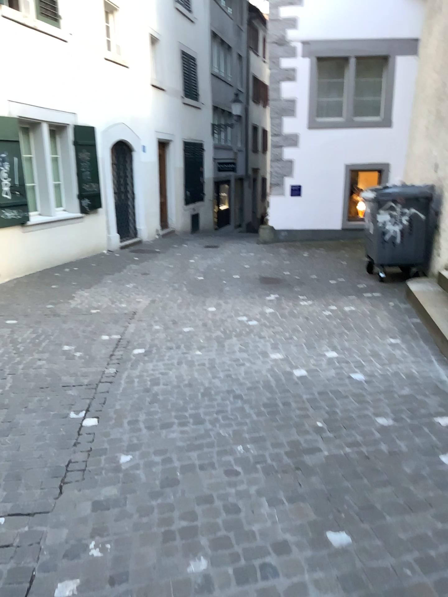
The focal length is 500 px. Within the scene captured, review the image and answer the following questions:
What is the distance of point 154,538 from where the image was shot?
83.0 inches

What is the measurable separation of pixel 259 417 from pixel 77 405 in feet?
4.39

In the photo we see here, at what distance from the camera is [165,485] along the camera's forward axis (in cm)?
252

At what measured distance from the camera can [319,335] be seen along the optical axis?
484 centimetres

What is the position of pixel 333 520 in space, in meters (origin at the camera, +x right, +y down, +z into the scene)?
(0.47, 0.97, 2.12)

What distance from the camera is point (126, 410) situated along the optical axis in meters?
3.48

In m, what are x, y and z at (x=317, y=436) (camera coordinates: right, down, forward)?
(0.55, 0.84, 2.90)

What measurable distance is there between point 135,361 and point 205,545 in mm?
2594

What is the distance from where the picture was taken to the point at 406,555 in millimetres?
1888

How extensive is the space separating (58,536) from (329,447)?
145 cm

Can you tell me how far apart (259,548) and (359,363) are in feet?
7.52

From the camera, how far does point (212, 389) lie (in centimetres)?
376

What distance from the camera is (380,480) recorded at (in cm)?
240

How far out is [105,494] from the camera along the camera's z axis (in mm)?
2469

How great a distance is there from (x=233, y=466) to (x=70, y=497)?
835 mm

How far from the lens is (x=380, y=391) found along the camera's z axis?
11.4 feet

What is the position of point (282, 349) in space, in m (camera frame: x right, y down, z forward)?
(0.54, 0.53, 4.53)
